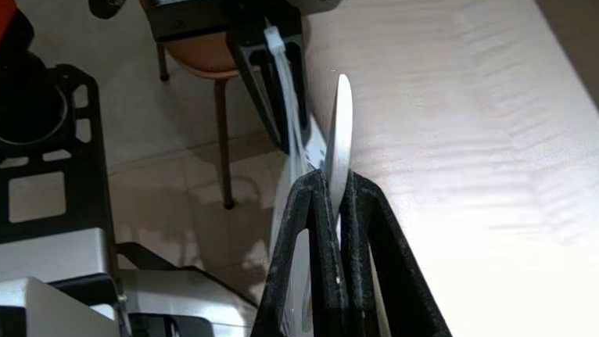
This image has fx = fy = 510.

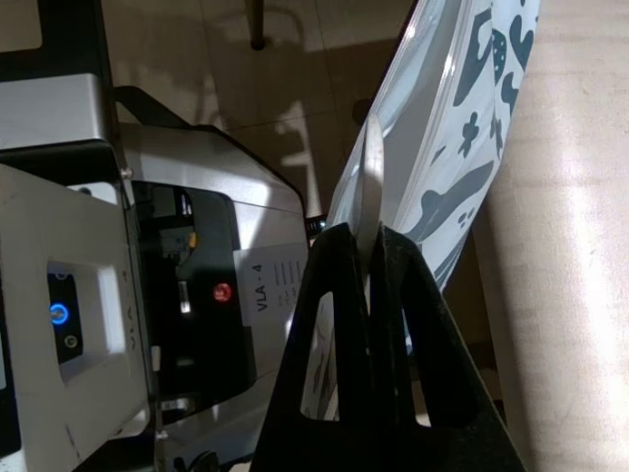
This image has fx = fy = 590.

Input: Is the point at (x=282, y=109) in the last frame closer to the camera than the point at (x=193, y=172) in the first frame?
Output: yes
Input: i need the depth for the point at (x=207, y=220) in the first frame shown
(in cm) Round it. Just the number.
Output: 114
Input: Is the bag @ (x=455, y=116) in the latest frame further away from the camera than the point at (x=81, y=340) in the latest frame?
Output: no
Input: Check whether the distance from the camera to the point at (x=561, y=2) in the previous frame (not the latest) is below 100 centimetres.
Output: yes
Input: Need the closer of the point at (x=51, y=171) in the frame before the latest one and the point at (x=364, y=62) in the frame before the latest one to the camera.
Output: point at (x=364, y=62) in the frame before the latest one
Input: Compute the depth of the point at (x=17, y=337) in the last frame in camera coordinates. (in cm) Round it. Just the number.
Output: 23
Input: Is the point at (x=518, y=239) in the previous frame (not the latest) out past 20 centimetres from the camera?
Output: yes
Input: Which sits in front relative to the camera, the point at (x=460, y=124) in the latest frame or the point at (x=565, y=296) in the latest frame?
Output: point at (x=460, y=124) in the latest frame
